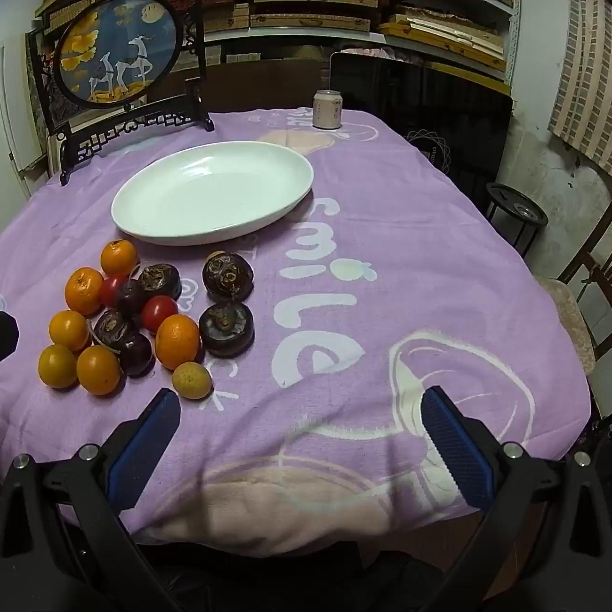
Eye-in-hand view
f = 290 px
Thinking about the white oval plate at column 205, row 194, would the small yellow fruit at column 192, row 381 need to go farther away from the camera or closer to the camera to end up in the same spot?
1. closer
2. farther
2

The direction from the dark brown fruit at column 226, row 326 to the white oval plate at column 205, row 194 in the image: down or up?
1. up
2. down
1

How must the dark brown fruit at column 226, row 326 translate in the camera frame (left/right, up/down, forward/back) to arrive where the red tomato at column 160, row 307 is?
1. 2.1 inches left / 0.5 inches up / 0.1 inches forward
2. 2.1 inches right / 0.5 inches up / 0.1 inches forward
1

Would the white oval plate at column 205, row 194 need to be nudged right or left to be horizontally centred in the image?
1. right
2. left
1

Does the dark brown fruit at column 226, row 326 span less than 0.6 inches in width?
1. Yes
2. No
2

